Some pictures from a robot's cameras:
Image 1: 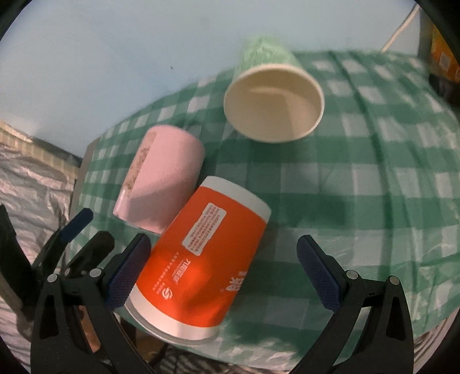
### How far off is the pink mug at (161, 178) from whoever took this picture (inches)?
5.8

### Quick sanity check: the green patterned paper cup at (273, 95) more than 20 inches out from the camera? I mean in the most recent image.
no

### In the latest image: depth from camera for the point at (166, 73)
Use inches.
9.8

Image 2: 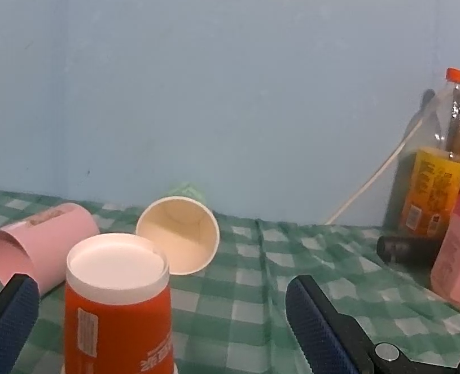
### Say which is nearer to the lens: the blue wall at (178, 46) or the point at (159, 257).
point at (159, 257)

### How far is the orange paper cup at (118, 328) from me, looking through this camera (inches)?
6.5

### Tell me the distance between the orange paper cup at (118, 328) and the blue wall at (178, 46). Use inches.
14.7

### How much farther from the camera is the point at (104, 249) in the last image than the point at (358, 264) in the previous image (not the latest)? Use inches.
3.5

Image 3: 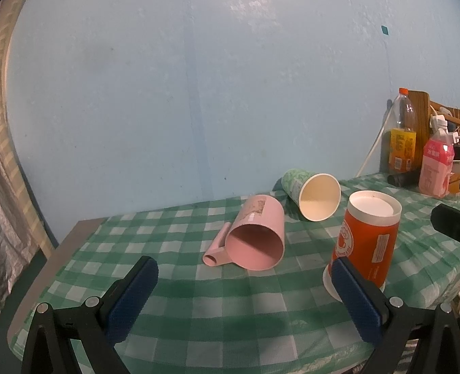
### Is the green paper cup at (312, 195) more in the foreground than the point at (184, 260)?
no

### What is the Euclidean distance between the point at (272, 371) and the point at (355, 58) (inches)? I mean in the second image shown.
16.1

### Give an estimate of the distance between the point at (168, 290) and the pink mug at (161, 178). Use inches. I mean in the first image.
3.6

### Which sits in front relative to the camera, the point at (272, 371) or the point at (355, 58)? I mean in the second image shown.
point at (272, 371)

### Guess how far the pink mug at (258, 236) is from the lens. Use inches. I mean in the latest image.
12.1

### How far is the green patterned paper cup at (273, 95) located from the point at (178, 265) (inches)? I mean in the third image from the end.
7.3

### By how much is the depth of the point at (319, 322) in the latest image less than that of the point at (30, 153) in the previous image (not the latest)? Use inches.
11.8

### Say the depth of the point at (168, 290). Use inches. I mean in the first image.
3.4

